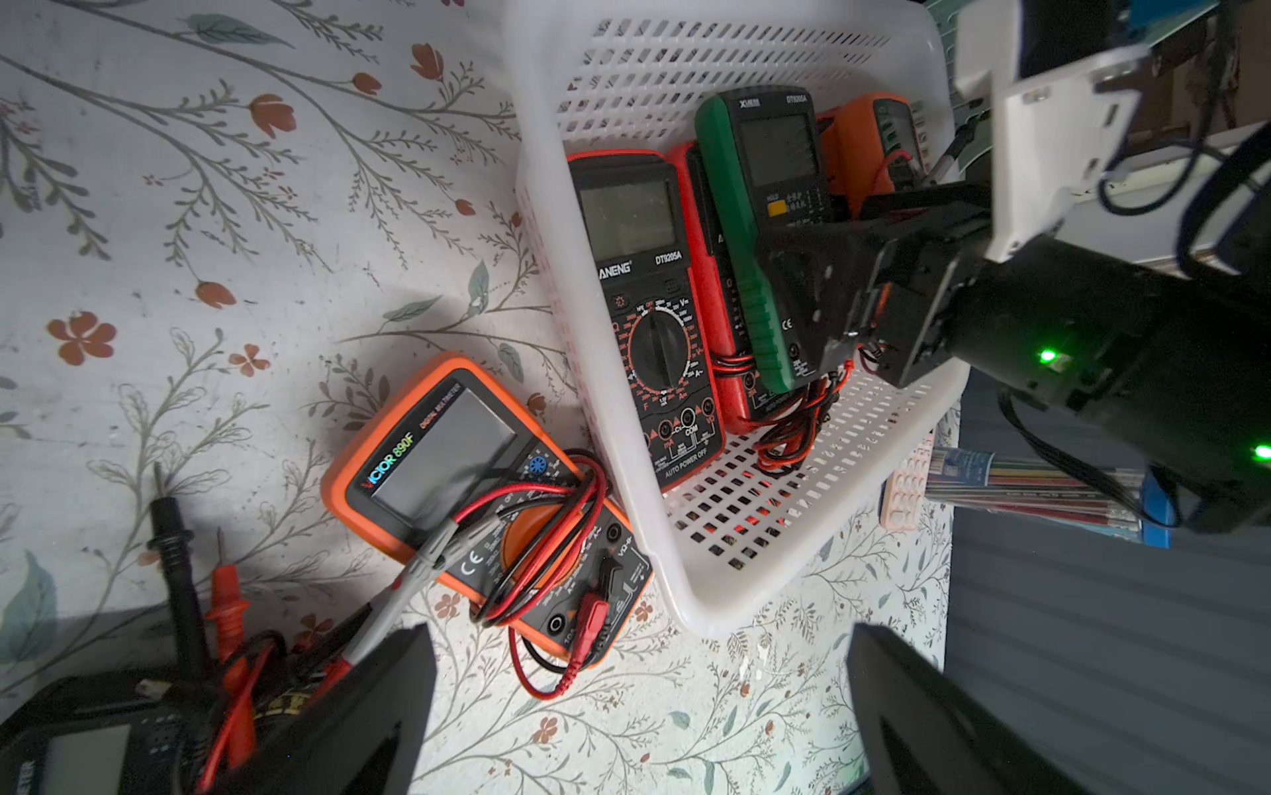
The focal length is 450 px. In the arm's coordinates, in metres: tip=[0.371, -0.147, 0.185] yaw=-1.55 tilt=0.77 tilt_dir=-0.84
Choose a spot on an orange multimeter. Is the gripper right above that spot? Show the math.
Orange multimeter: at (452, 440)
Going straight down, the gripper lands at: (471, 523)
Error right in the picture: about -0.005 m
Error up in the picture: about 0.033 m
Picture right, in the arm's axes = (cos(yaw), sin(yaw)) = (cos(-1.55), sin(-1.55)) = (0.021, -1.000)
Picture up, in the arm's axes = (-sin(yaw), cos(yaw)) = (1.000, 0.021)
Move = error right * picture right + error up * picture up = -0.005 * (0.021, -1.000) + 0.033 * (1.000, 0.021) = (0.033, 0.006) m
New position = tip + move = (0.371, -0.147) + (0.033, 0.006) = (0.404, -0.141) m
Length of the move = sqrt(0.033^2 + 0.006^2) = 0.034 m
Lined up (within 0.02 m)? 0.034 >= 0.02, so no
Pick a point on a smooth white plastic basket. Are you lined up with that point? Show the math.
Smooth white plastic basket: at (615, 70)
Going straight down, the gripper lands at: (471, 523)
Error right in the picture: about 0.055 m
Error up in the picture: about 0.188 m
Picture right, in the arm's axes = (cos(yaw), sin(yaw)) = (cos(-1.55), sin(-1.55)) = (0.021, -1.000)
Picture up, in the arm's axes = (-sin(yaw), cos(yaw)) = (1.000, 0.021)
Move = error right * picture right + error up * picture up = 0.055 * (0.021, -1.000) + 0.188 * (1.000, 0.021) = (0.189, -0.051) m
New position = tip + move = (0.371, -0.147) + (0.189, -0.051) = (0.560, -0.198) m
Length of the move = sqrt(0.189^2 + (-0.051)^2) = 0.196 m
Lined up (within 0.02 m)? 0.196 >= 0.02, so no
